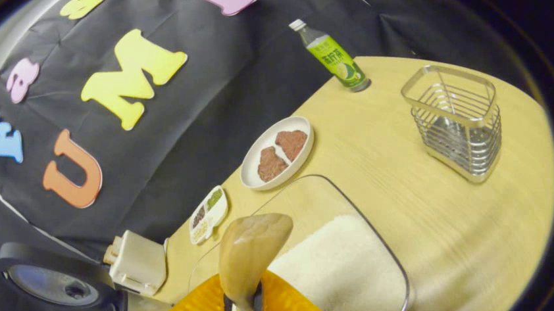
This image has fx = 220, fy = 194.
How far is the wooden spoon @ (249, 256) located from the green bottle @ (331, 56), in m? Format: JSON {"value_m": 0.421}
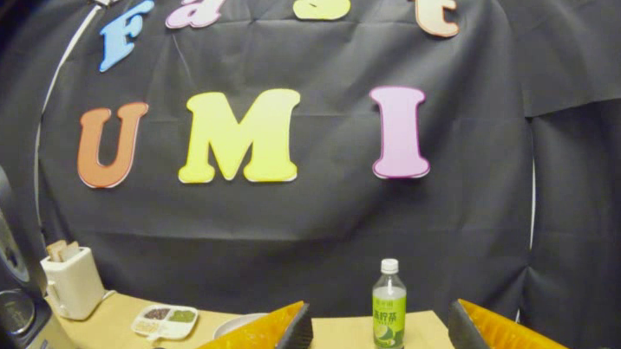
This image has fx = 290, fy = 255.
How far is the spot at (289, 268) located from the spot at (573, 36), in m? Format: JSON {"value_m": 1.129}
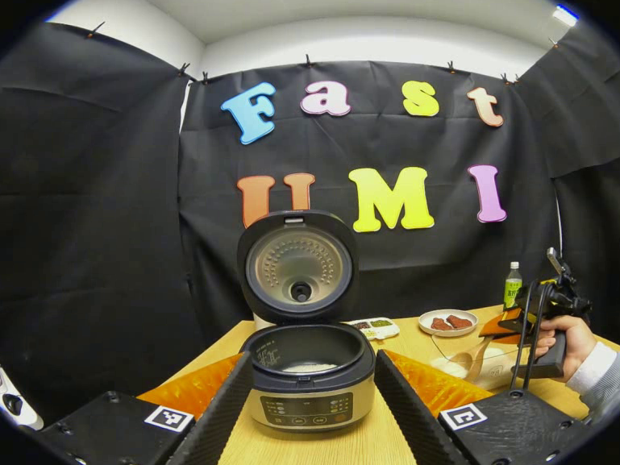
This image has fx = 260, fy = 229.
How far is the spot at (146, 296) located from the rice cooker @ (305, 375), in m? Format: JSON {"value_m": 0.761}
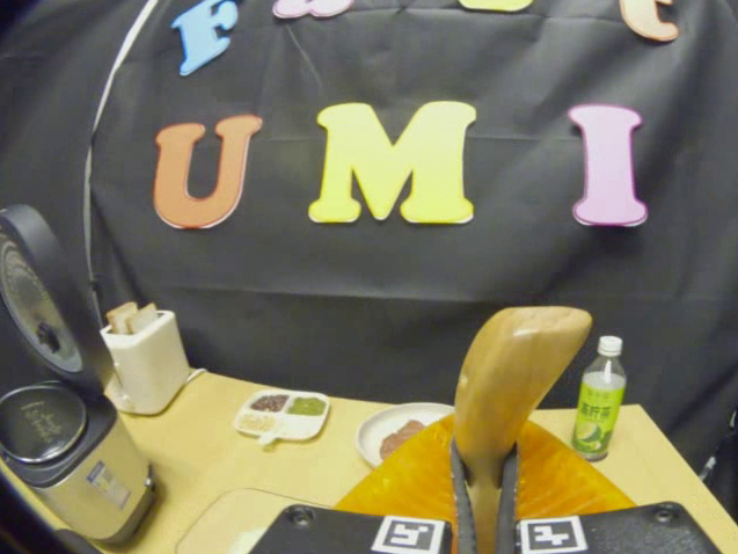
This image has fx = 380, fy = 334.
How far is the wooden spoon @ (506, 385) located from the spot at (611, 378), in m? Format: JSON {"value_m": 0.414}
